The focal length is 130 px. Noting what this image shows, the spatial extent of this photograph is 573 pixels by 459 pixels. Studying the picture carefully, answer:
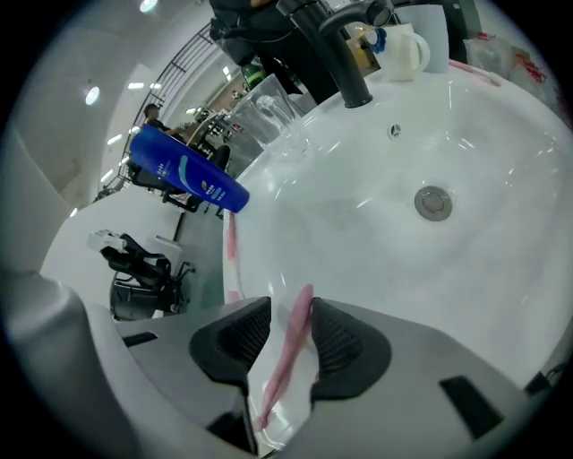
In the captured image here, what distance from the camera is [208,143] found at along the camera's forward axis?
958 millimetres

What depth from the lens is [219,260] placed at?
1.202m

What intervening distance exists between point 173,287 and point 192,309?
0.474 metres

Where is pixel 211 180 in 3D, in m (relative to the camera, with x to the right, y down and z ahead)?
(-0.111, -0.072, 0.166)

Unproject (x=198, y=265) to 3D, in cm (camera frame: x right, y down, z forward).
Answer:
(-119.6, 42.7, 151.7)

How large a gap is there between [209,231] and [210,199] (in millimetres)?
1695

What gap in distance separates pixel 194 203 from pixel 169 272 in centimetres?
116.2

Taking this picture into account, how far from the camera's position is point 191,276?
1576 millimetres

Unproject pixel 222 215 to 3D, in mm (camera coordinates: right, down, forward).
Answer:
(-796, -196, 1459)

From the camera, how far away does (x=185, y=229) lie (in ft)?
9.033

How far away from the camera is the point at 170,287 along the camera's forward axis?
1380mm

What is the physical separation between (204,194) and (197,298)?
1.643 m

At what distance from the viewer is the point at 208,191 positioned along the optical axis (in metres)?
0.173

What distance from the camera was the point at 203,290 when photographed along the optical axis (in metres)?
1.226

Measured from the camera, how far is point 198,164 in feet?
0.470

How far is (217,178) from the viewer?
0.554ft
